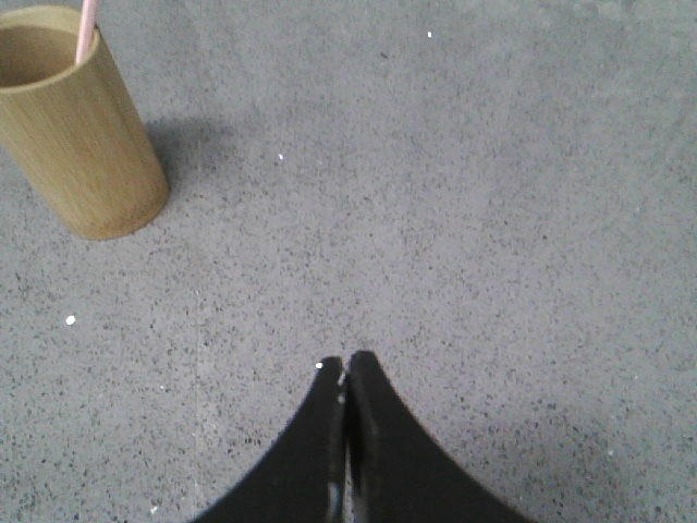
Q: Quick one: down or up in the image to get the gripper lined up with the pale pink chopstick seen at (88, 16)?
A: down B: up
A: B
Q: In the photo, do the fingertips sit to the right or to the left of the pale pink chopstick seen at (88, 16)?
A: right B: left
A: A
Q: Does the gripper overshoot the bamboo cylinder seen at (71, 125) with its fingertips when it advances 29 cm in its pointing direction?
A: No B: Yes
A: B
